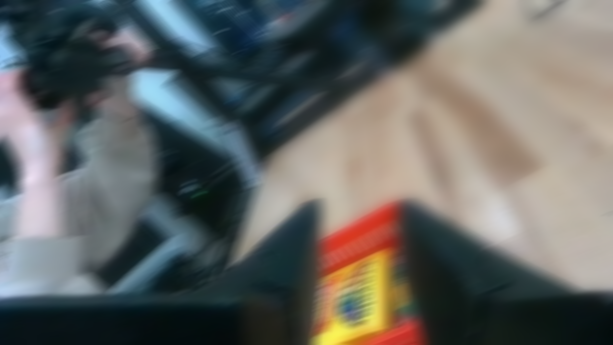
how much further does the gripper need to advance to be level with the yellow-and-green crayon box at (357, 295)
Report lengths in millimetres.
About 121mm.
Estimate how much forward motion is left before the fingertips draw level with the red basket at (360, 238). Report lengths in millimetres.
170mm forward.
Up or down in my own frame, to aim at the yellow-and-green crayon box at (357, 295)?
Down from the camera's view.
